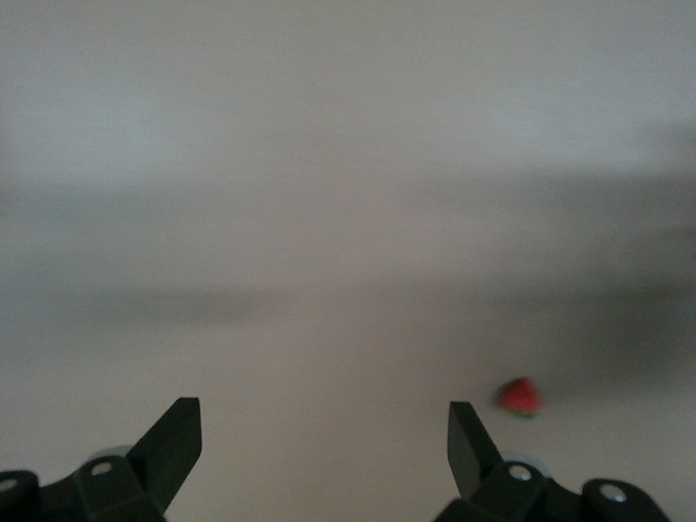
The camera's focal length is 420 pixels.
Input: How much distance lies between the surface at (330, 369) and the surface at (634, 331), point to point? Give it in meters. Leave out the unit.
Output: 0.293
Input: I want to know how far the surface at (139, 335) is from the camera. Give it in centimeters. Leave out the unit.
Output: 38.0
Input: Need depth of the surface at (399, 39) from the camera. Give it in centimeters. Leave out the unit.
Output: 33.0
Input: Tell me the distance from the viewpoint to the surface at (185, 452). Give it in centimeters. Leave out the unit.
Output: 13.8
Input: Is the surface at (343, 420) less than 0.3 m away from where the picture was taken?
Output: No.
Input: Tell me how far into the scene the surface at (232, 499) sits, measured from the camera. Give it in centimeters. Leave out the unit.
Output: 42.5
